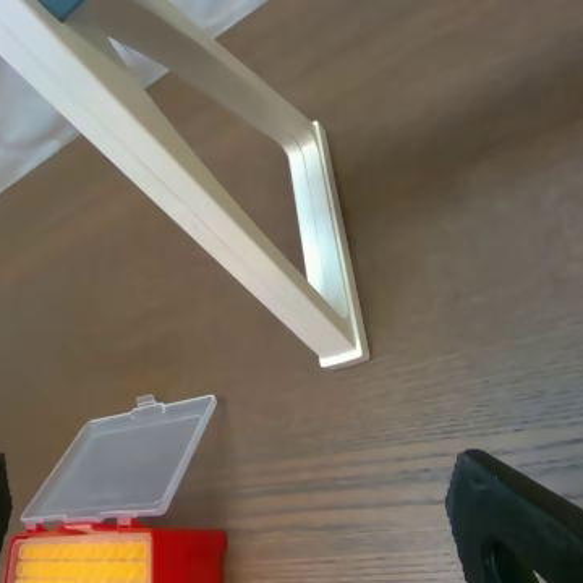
For the TCP to reach the tip box lid @ x=123, y=462, what translation is needed in the TCP frame (cm)?
7 to the left; 18 down; 17 forward

